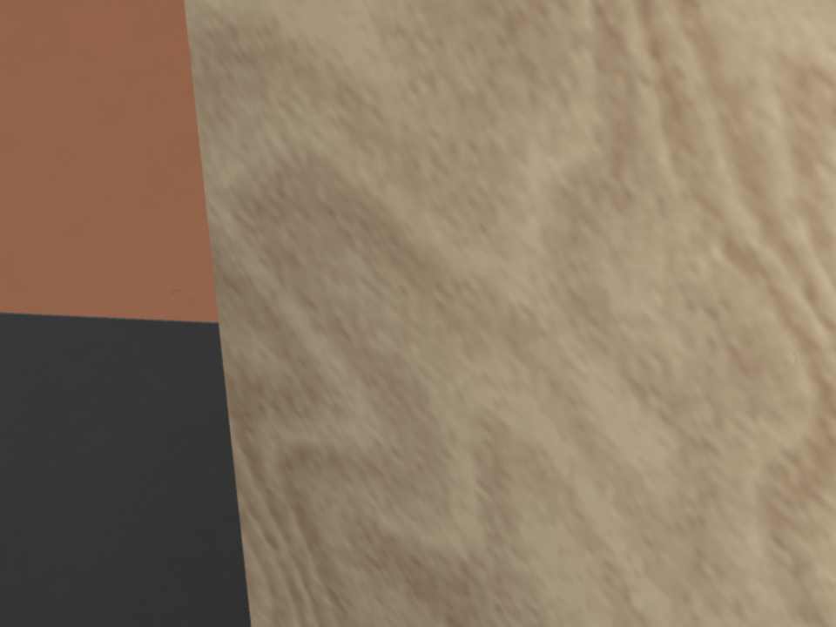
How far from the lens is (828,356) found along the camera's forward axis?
1.548 ft

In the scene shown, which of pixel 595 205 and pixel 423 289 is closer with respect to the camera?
pixel 595 205

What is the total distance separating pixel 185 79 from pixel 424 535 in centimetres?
141.1

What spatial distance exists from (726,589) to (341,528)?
0.115 m

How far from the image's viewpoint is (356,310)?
57.6 cm

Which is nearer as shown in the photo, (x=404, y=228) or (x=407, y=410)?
(x=404, y=228)

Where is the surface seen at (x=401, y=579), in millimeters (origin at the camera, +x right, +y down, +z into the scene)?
(-3, 44, 623)

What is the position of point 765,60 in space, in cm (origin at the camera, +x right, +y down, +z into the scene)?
(4.1, -3.0, 44.4)

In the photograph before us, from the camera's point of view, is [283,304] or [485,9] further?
[283,304]

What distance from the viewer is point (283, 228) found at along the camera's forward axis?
1.905ft

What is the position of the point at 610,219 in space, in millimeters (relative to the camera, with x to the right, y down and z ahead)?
(25, -12, 496)

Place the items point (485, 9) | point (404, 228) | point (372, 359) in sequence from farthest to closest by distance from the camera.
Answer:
point (372, 359)
point (404, 228)
point (485, 9)

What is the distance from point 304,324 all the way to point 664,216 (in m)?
0.122

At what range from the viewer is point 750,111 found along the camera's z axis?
453mm

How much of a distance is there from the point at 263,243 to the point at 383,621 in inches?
3.24

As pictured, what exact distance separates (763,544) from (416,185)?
71mm

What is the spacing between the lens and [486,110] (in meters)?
0.506

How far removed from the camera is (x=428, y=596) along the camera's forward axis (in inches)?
24.34

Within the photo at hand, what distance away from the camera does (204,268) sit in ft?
6.307

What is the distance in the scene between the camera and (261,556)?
26.31 inches

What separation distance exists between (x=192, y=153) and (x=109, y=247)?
0.242 feet

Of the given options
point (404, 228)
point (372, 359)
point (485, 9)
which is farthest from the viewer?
point (372, 359)

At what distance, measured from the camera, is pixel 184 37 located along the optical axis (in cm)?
202.1
